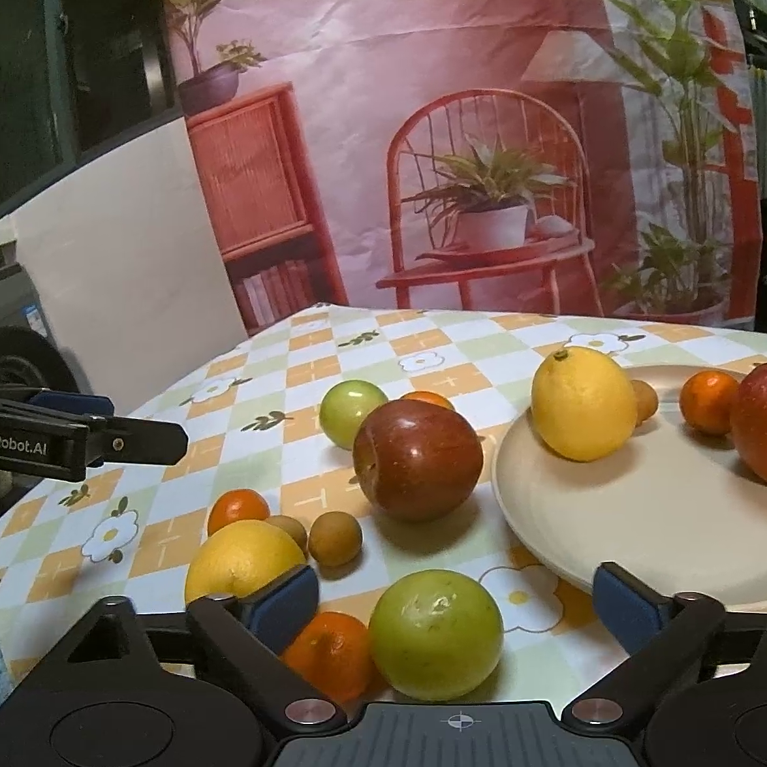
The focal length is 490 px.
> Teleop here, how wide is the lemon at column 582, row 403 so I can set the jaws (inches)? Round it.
2 in
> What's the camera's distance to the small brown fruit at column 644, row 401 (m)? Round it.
0.27 m
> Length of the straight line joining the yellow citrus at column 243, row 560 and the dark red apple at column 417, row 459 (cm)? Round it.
9 cm
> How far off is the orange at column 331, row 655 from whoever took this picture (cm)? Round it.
16 cm
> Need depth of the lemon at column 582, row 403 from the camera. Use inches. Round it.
9 in
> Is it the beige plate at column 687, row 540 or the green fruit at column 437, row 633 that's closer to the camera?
the green fruit
